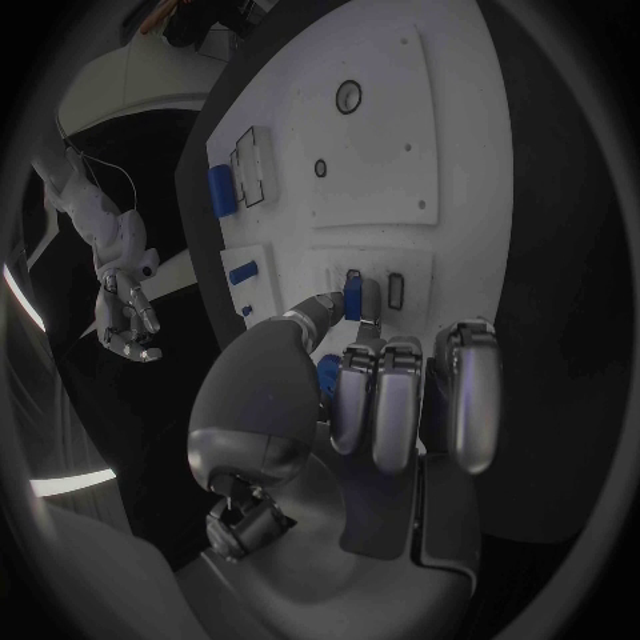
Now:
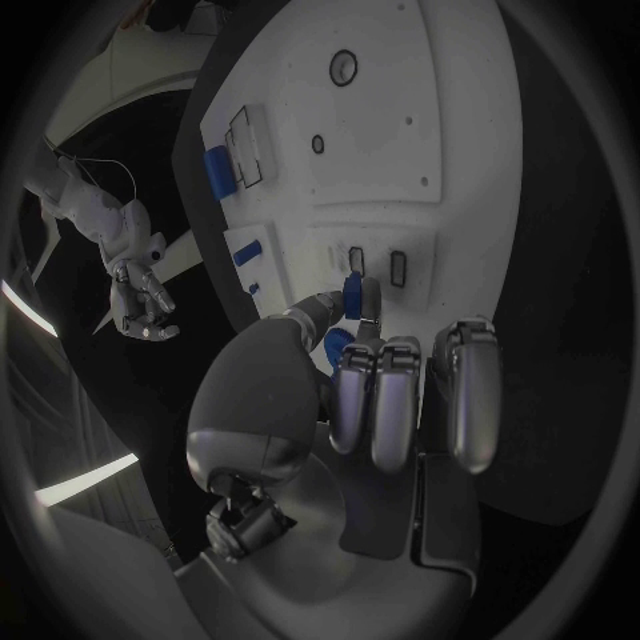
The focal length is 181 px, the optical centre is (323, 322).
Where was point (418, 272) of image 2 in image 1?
[415, 294]
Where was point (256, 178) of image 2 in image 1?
[258, 197]
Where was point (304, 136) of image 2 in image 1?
[308, 160]
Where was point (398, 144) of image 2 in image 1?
[397, 170]
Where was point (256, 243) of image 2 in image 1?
[253, 263]
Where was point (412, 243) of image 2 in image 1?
[410, 265]
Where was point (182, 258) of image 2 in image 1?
[173, 278]
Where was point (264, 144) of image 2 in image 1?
[268, 166]
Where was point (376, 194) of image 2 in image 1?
[375, 217]
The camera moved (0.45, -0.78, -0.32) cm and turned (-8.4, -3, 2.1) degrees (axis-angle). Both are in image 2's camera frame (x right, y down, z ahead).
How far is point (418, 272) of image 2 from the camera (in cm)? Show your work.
In image 1: (415, 294)
Lens distortion: too large to triangulate
Depth ~ 11.7 cm
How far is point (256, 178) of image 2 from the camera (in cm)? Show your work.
In image 1: (258, 197)
Lens distortion: too large to triangulate
Depth ~ 15.9 cm
